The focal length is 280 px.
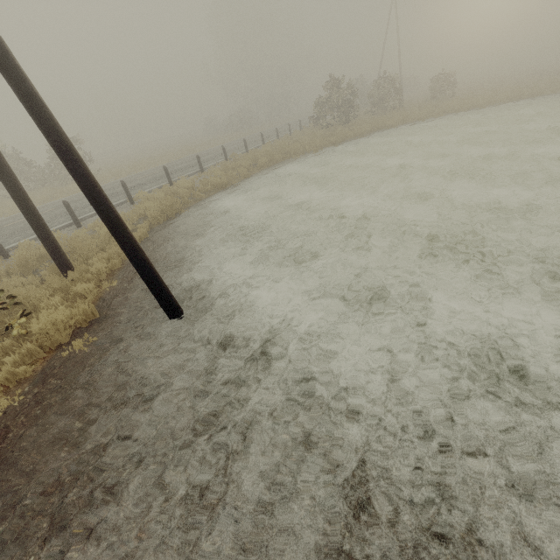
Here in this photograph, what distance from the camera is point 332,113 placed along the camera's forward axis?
22.7 metres

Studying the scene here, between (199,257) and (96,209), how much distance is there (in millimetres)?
3073

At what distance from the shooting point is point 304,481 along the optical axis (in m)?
2.64

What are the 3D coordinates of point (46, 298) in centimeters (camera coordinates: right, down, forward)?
(-462, 37, 555)

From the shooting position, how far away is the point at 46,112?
3.81 m

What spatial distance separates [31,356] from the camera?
4.67 meters

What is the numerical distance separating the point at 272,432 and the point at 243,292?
290 cm

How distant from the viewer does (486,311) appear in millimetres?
4113

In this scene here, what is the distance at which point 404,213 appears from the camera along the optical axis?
755 centimetres

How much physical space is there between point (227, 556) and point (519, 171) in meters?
11.8

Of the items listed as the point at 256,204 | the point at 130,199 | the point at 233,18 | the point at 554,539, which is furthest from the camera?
the point at 233,18

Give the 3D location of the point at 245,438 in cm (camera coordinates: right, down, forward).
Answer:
(-38, 174, 307)

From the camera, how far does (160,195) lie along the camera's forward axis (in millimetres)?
11867

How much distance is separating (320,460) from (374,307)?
2.52m

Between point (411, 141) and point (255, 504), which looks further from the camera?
point (411, 141)

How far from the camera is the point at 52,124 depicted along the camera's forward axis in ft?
12.6

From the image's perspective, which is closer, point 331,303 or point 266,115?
point 331,303

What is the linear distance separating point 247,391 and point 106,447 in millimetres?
1694

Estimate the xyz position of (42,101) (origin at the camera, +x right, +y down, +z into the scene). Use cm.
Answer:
(-322, -241, 379)

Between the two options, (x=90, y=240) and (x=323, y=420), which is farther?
(x=90, y=240)

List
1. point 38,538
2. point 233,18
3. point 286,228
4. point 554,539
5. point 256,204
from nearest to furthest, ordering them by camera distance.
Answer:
point 554,539, point 38,538, point 286,228, point 256,204, point 233,18

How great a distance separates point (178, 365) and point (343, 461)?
2.60 m
